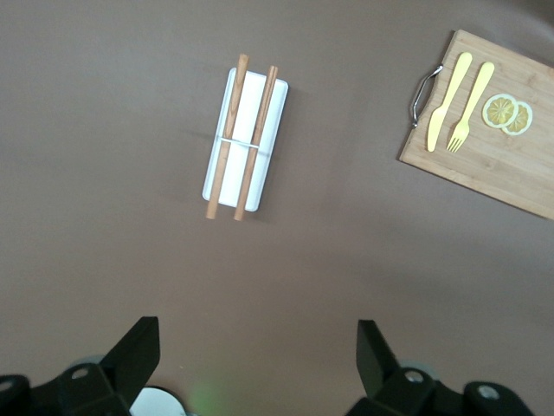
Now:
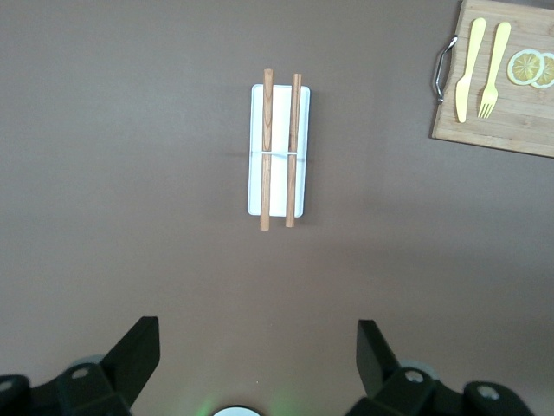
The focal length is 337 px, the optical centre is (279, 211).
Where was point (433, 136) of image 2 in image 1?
[400, 159]
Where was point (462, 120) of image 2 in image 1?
[431, 149]
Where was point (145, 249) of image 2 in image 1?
[89, 212]
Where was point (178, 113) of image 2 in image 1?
[149, 79]
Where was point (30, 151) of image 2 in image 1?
out of view
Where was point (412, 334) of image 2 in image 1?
[342, 347]
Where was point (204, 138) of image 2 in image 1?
[171, 111]
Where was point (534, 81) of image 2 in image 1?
[505, 126]
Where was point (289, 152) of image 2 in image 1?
[251, 144]
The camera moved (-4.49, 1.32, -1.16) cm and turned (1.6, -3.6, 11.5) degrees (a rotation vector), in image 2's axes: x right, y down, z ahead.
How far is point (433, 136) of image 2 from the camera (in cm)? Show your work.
Same point in image 1: (400, 159)
Lens distortion: small
Without the rotation = (400, 159) rotated by (-1.6, 3.6, -11.5) degrees = (411, 142)
Parallax in x = 411 − 433 = -22 px
Pixels from centre = 411 − 279 = 132 px
Depth = (focal length × move right − pixels from centre × move ahead) ÷ parallax = (337 × (-4.49) − 132 × (-1.16)) ÷ (-22) = (-1513.13 − (-153.12)) ÷ (-22) = -1360.01 ÷ (-22) = 61.8 cm
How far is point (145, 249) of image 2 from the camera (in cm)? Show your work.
Same point in image 1: (89, 212)
Lens distortion: small
Without the rotation = (89, 212) rotated by (-1.6, 3.6, -11.5) degrees = (120, 256)
Parallax in x = 120 − 145 = -25 px
Pixels from centre = 120 − 279 = -159 px
Depth = (focal length × move right − pixels from centre × move ahead) ÷ parallax = (337 × (-4.49) − (-159) × (-1.16)) ÷ (-25) = (-1513.13 − 184.44) ÷ (-25) = -1697.57 ÷ (-25) = 67.9 cm
